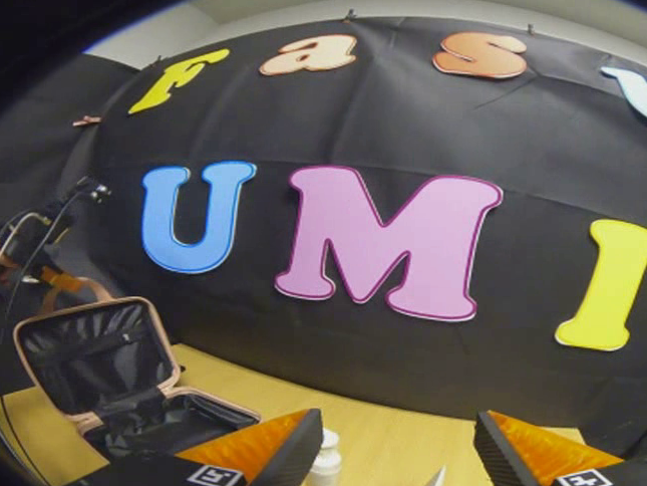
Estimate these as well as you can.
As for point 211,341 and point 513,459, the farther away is point 211,341.
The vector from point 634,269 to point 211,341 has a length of 38 inches.
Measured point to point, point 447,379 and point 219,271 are 21 inches apart.
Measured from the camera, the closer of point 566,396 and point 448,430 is point 566,396.
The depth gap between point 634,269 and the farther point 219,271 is 13 inches.
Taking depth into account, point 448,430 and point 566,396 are 10 inches apart.
